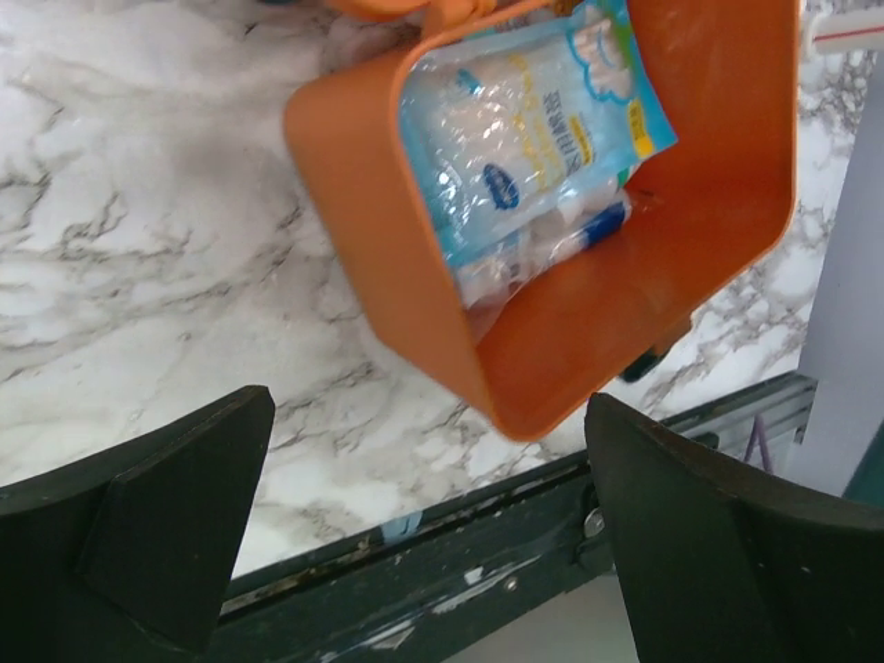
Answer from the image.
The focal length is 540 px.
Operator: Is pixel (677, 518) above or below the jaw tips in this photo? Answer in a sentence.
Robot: In the photo, pixel (677, 518) is below the jaw tips.
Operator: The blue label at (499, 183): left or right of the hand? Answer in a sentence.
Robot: With the gripper as reference, the blue label at (499, 183) sits to the right.
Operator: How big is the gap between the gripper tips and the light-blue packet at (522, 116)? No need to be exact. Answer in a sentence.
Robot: The light-blue packet at (522, 116) lies roughly 176 millimeters from the fingertips.
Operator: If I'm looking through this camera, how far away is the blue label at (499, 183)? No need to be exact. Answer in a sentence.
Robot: The depth of the blue label at (499, 183) is 260 millimeters.
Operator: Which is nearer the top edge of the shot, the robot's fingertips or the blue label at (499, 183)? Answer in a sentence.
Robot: The blue label at (499, 183) is closer to the top edge than the robot's fingertips.
